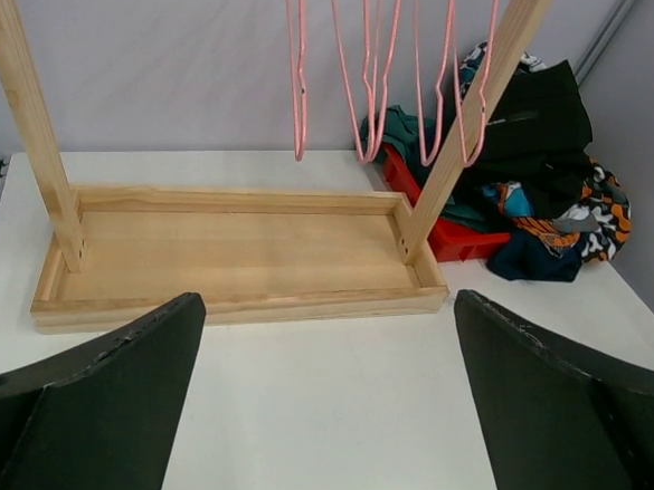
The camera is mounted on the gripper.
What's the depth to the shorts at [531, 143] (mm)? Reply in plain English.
In this image, the depth of the shorts at [531, 143] is roughly 770 millimetres.
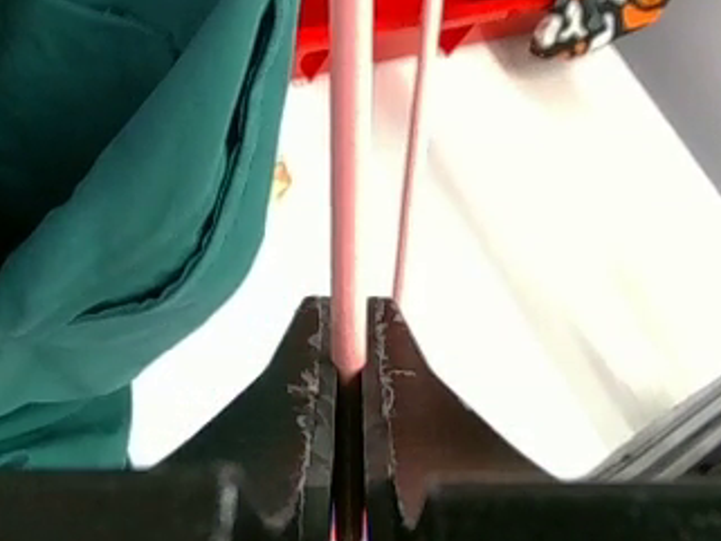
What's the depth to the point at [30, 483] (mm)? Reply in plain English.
In this image, the depth of the point at [30, 483] is roughly 35 millimetres.
